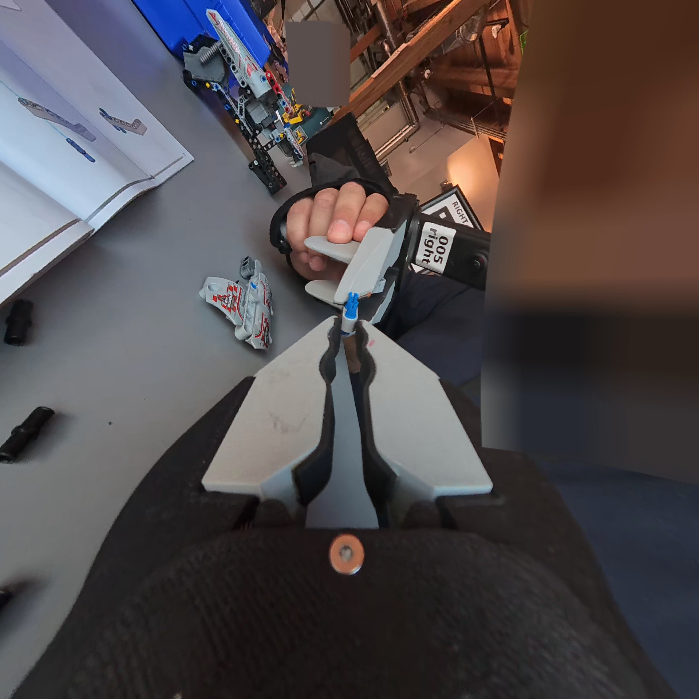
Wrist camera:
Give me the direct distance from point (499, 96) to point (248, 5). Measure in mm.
3706mm

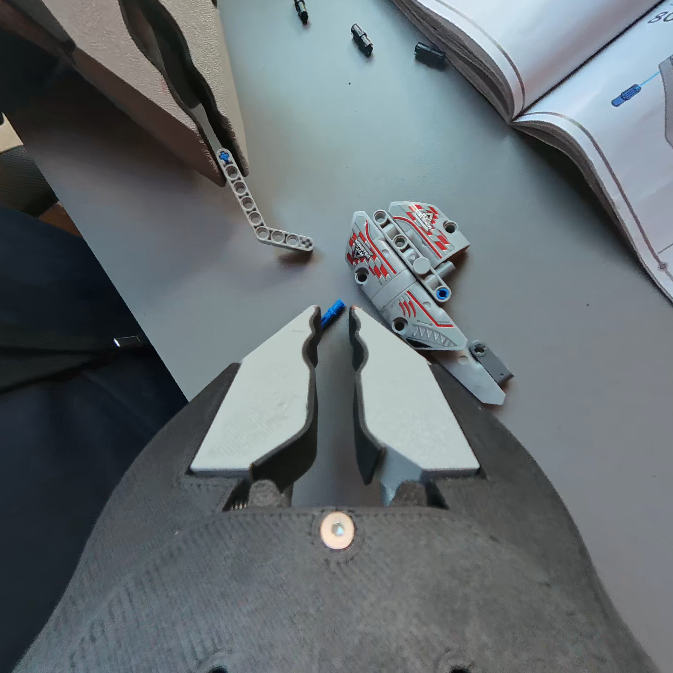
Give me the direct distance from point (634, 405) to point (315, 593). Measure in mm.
163mm

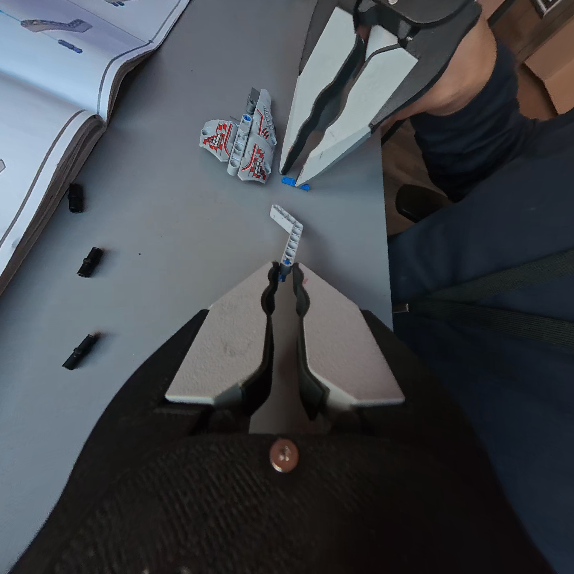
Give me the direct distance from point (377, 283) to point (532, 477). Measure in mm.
151mm

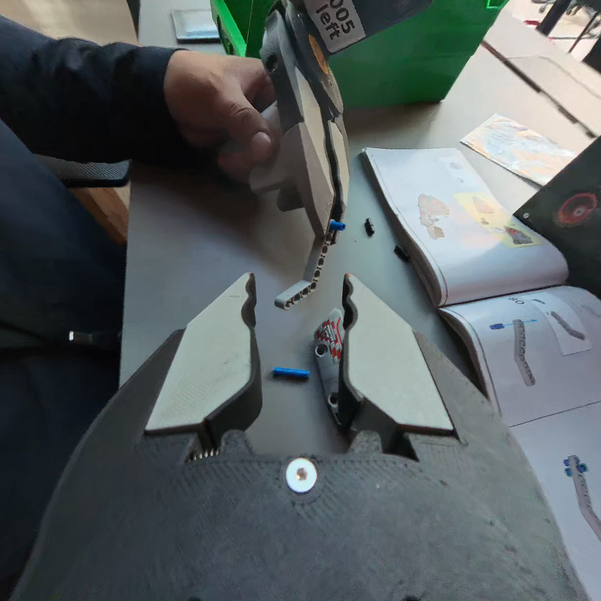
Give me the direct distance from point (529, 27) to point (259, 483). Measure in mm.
921mm

